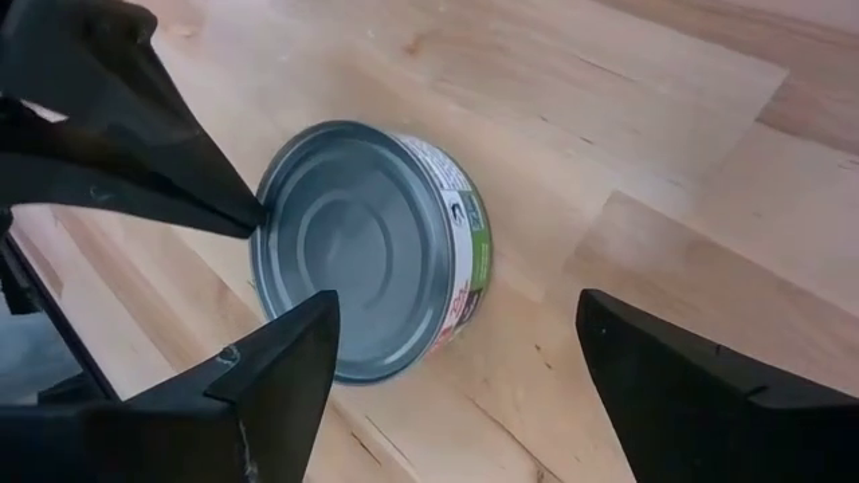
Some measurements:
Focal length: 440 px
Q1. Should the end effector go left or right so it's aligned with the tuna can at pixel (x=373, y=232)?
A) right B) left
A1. B) left

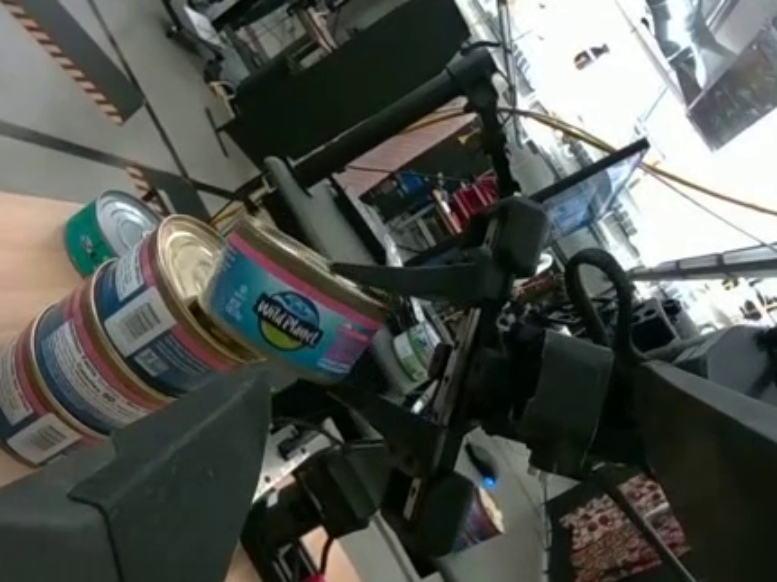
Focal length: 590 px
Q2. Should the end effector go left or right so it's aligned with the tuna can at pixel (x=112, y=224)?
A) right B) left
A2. B) left

